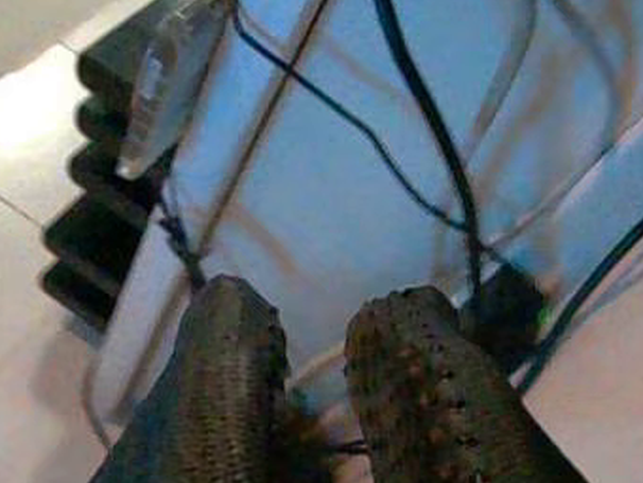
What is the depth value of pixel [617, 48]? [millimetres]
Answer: roughly 348 millimetres
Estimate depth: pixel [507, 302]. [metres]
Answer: roughly 0.415 metres
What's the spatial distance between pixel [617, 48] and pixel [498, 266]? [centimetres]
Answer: roughly 13.9 centimetres
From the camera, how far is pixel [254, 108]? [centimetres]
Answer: roughly 44.2 centimetres
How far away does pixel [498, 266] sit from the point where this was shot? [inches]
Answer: roughly 17.3 inches
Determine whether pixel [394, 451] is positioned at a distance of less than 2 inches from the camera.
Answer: no
